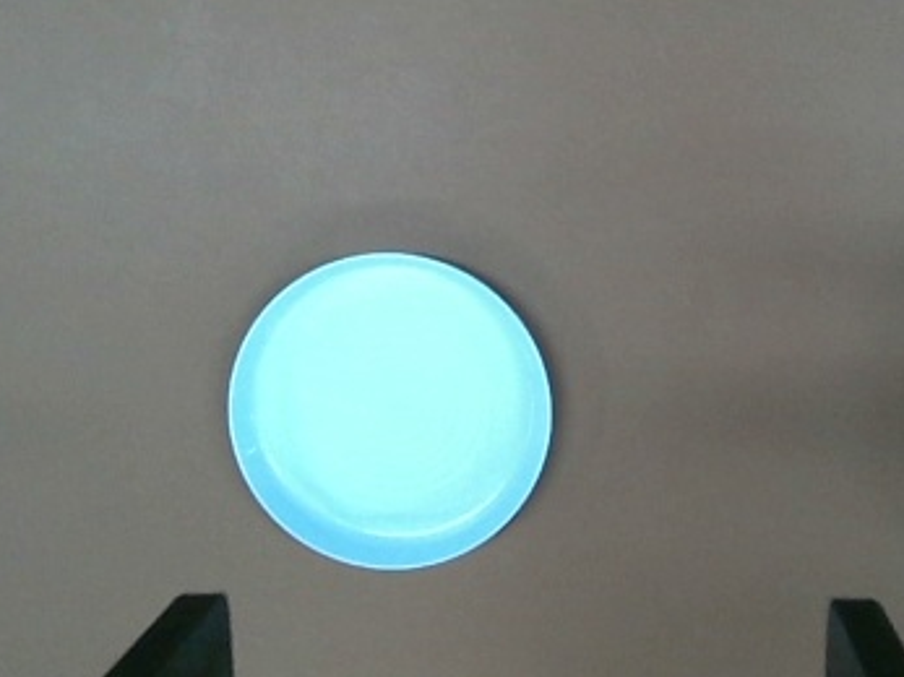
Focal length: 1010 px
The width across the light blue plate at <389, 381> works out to 18.6 cm.
